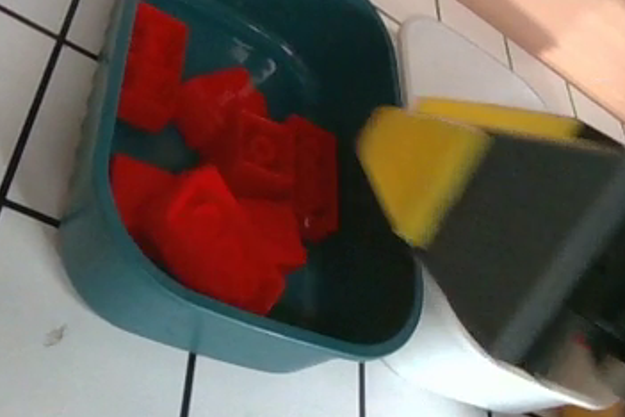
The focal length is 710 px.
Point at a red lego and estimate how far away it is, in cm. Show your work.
Position in the image: (316, 147)
Edges: (310, 123), (320, 239)
Apparent span = √((320 - 310)² + (239 - 123)²) = 116 px
Physical span ≈ 6.6 cm
Distance from the camera = focal length × physical span / apparent span = 710 × 6.6 / 116 = 40.4 cm
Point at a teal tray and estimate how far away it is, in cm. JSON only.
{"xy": [264, 8], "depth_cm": 43.4}
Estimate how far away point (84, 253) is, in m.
0.265
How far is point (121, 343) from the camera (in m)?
0.292
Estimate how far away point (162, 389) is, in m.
0.293
